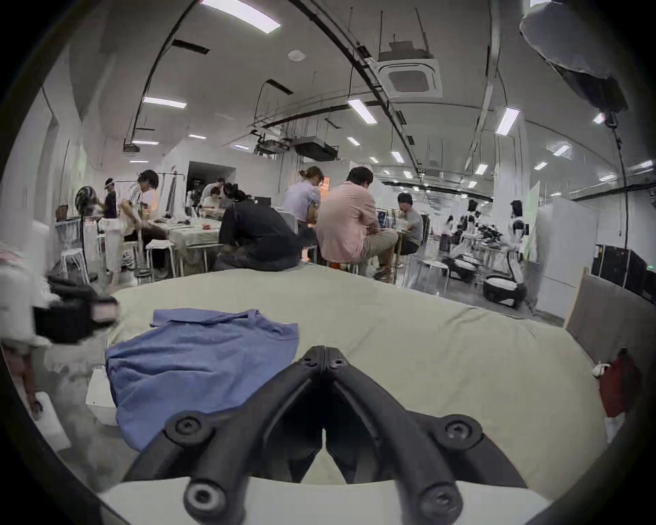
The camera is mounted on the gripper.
1. So how far away from us is pixel x=157, y=275 in this picture, in cm?
approx. 125 cm
2. how about pixel x=286, y=331, is it farther than 40 cm from the camera
yes
3. Determine whether pixel x=493, y=264 or pixel x=441, y=324 is closer to the camera.
pixel x=441, y=324
4. How far into the scene is pixel x=448, y=336, counting from the camera, in cm?
approx. 56 cm
5. So how far away from us is pixel x=387, y=346 in this picture, in cm?
approx. 50 cm
6. Estimate depth: pixel x=483, y=363. Use cm.
approx. 40 cm
